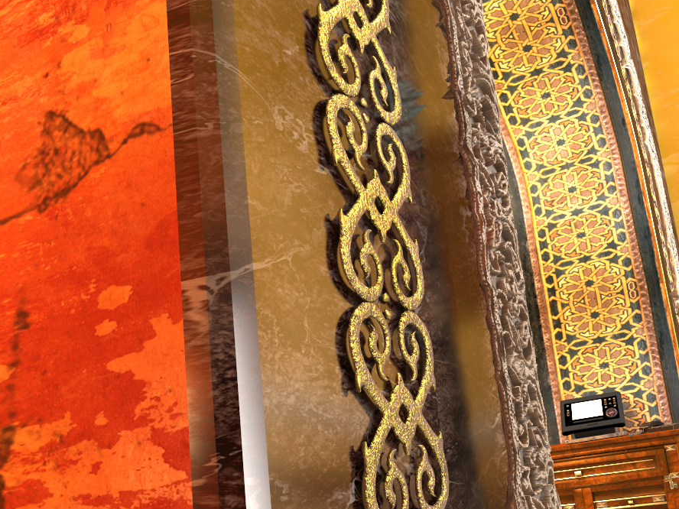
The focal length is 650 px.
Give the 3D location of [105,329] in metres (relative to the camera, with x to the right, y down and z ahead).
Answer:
(-0.28, 0.09, 0.87)

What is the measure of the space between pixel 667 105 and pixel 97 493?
715 centimetres

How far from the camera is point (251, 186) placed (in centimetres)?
86

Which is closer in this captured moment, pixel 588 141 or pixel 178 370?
pixel 178 370

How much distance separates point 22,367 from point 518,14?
4374 millimetres

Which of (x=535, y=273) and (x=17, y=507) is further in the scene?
(x=535, y=273)

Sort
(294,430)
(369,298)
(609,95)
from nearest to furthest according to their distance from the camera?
(294,430) → (369,298) → (609,95)

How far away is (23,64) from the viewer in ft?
3.51

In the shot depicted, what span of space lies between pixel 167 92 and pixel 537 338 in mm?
4478

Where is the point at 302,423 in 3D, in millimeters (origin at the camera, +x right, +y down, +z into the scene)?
(-42, 210, 822)

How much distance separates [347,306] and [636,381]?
4.13m

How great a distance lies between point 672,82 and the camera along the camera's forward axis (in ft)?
21.7

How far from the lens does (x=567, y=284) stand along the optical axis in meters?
4.85

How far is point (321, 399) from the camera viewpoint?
2.84 ft

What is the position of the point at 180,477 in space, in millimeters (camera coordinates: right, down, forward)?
(-167, 246, 751)

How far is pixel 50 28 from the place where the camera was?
1.05 m

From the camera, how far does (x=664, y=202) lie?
457cm

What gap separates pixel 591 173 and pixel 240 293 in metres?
4.64

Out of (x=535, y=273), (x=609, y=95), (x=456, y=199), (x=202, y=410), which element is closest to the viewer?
(x=202, y=410)

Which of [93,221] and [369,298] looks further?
[369,298]

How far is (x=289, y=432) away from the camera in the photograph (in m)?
0.80

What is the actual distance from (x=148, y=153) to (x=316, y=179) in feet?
0.73

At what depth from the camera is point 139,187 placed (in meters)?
0.88
